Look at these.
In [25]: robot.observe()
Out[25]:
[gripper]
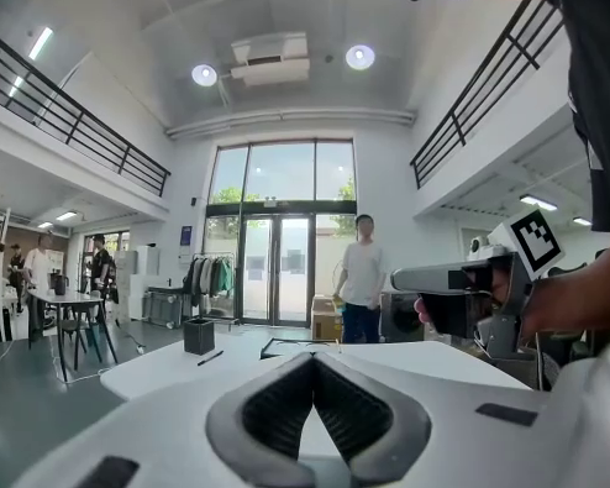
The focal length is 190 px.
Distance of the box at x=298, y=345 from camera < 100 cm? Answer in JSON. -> {"result": true}
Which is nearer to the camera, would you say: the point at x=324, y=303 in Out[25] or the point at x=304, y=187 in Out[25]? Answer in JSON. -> {"result": "point at x=324, y=303 in Out[25]"}
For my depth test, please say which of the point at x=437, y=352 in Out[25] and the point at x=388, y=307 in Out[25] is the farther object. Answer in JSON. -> {"result": "point at x=388, y=307 in Out[25]"}
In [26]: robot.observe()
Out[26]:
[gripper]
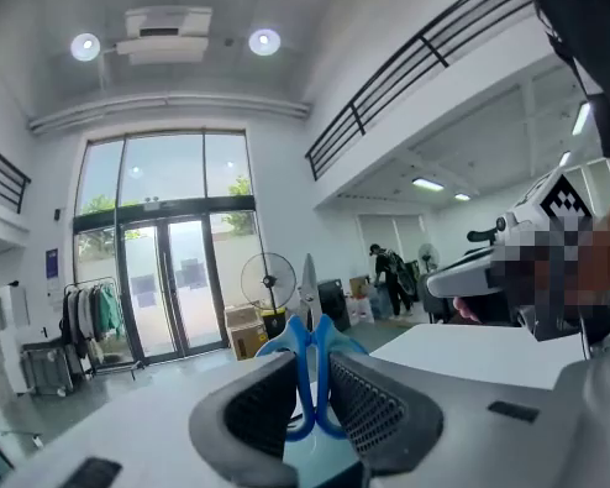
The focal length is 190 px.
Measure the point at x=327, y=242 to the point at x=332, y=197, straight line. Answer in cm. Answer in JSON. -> {"result_cm": 103}
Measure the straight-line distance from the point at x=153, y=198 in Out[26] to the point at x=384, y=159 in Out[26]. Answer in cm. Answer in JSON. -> {"result_cm": 399}
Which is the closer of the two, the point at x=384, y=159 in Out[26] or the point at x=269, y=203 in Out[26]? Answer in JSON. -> {"result": "point at x=384, y=159 in Out[26]"}
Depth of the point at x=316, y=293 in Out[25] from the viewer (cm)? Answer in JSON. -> {"result_cm": 391}
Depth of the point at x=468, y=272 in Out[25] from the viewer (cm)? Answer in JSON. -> {"result_cm": 15}
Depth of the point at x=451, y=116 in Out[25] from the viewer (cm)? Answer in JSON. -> {"result_cm": 239}
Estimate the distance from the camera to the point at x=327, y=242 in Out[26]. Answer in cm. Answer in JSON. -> {"result_cm": 419}
